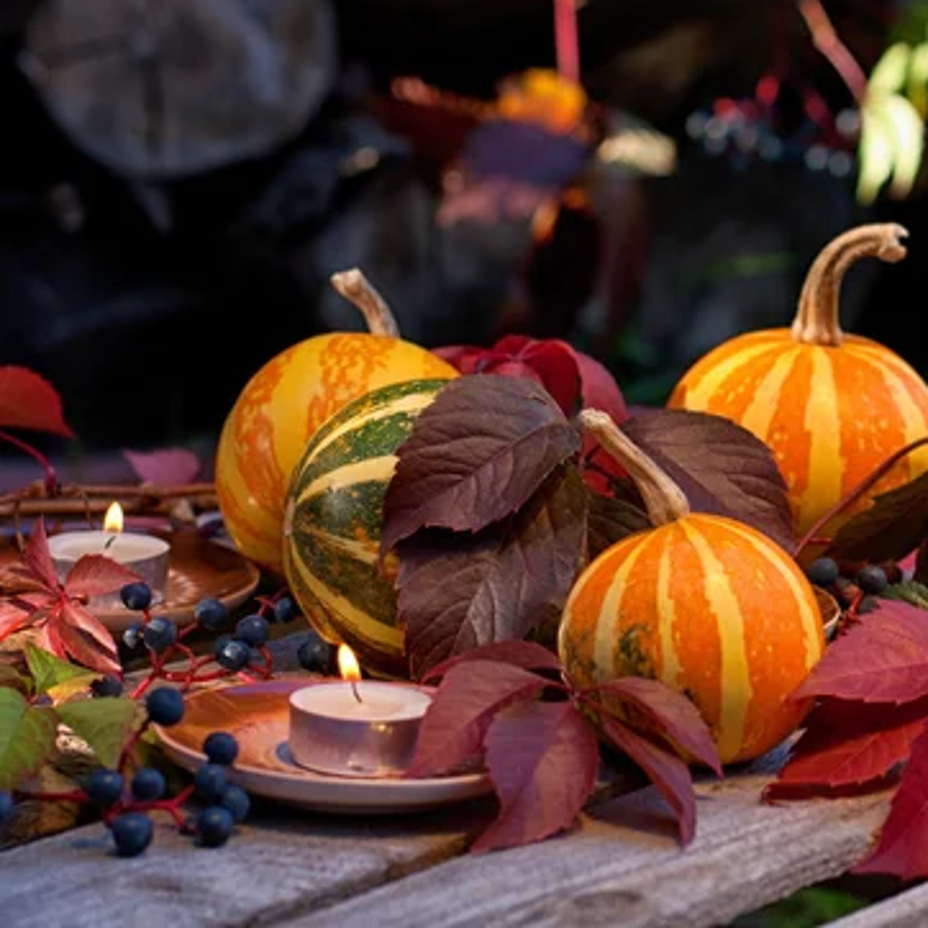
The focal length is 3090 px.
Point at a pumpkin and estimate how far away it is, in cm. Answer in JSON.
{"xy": [696, 613], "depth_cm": 87.1}
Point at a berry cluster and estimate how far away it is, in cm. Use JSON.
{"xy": [175, 649], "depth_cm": 99.2}
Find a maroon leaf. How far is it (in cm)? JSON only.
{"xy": [490, 575], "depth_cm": 91.7}
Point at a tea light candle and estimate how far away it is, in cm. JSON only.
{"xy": [357, 724], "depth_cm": 83.8}
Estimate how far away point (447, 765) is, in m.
0.821
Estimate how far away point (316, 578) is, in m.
0.941
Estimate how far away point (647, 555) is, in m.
0.882
